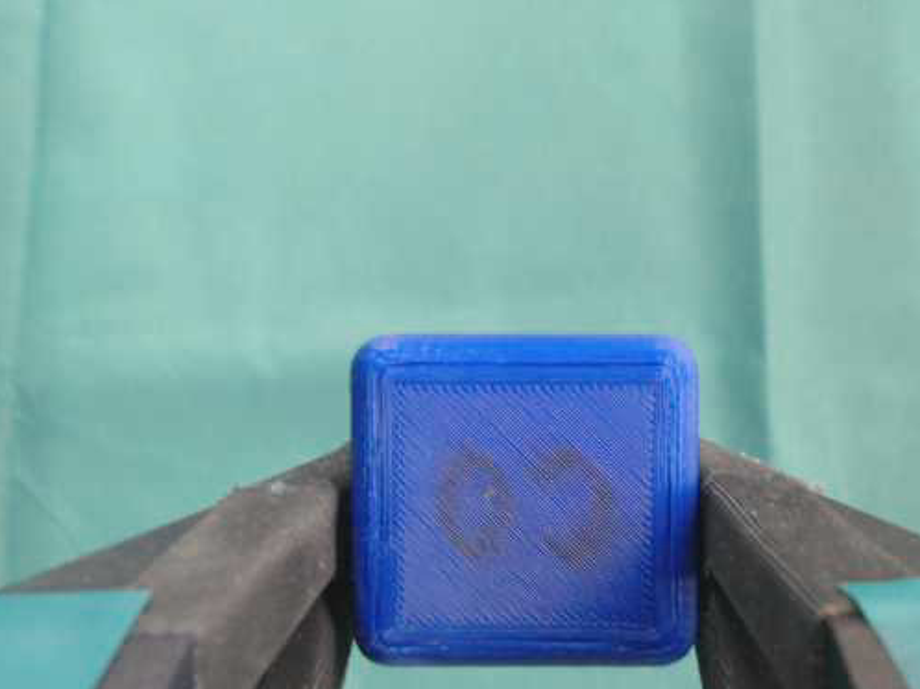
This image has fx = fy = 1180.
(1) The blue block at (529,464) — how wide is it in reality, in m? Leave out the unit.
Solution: 0.04
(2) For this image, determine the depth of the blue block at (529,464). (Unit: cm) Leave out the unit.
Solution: 14
